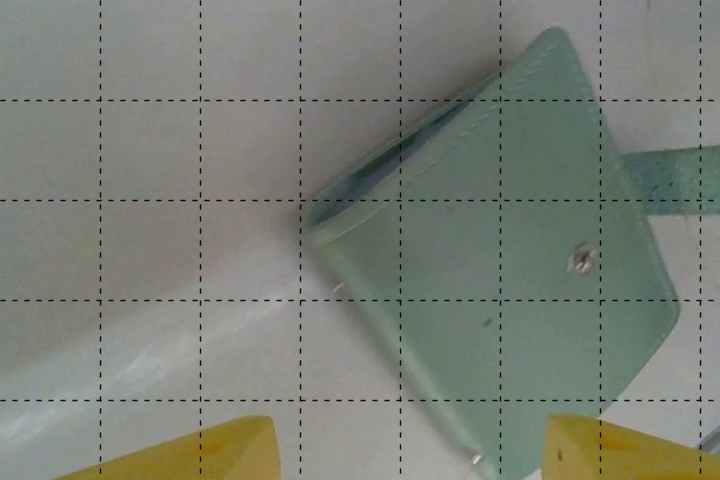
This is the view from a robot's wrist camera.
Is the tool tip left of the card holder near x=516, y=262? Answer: yes
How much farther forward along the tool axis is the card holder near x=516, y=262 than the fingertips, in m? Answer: 0.051 meters along the approach axis.
